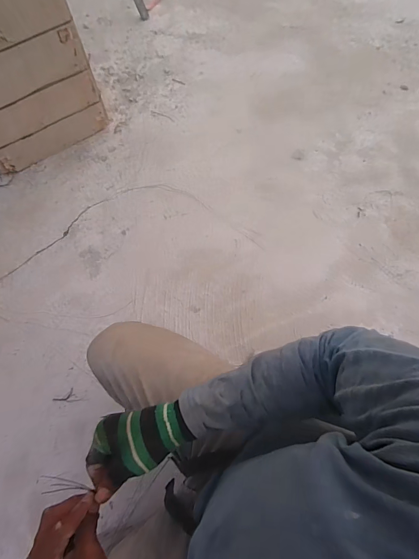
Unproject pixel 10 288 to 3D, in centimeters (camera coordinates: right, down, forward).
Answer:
(-56.5, 2.6, 93.8)

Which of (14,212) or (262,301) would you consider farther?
(14,212)

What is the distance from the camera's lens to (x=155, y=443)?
1.318 feet

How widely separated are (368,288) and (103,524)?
88.8cm

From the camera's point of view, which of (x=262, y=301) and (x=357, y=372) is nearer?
(x=357, y=372)

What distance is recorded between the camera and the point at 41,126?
3.260ft

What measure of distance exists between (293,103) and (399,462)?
1.22 meters

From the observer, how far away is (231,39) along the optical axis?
128.0 cm

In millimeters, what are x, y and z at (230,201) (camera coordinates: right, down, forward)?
(65, -244, 1029)

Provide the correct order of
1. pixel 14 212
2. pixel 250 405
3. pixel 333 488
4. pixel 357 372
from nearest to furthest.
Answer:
pixel 333 488 < pixel 357 372 < pixel 250 405 < pixel 14 212

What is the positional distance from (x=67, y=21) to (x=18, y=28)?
123 mm

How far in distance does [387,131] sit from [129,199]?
0.90 metres

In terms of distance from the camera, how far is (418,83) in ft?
3.97

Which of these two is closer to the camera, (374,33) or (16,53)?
(16,53)

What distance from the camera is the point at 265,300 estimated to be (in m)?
0.92

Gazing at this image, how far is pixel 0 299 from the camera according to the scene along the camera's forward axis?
923mm

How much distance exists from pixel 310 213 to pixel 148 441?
0.81 m

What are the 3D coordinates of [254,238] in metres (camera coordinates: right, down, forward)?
(0.134, -0.120, 0.980)

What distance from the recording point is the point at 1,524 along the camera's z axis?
76.2 centimetres

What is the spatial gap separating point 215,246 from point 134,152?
43.8 centimetres

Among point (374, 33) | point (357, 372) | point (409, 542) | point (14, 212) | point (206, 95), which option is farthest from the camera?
point (374, 33)

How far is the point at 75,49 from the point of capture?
87.2cm

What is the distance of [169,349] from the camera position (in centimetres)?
59.7
